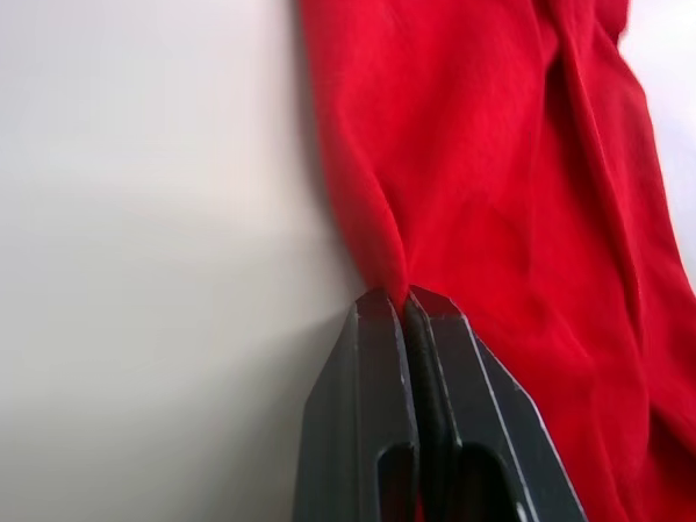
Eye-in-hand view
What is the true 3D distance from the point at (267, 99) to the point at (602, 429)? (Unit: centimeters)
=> 11.5 cm
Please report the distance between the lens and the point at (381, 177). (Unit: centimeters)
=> 9.9 cm
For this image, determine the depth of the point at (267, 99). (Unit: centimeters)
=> 10.5 cm
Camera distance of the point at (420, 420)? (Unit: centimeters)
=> 6.6 cm
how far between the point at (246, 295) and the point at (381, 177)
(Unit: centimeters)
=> 3.8 cm
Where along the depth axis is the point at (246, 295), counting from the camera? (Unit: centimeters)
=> 9.0 cm
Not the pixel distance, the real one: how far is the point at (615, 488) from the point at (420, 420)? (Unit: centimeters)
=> 7.6 cm
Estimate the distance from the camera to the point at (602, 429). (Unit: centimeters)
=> 11.5 cm
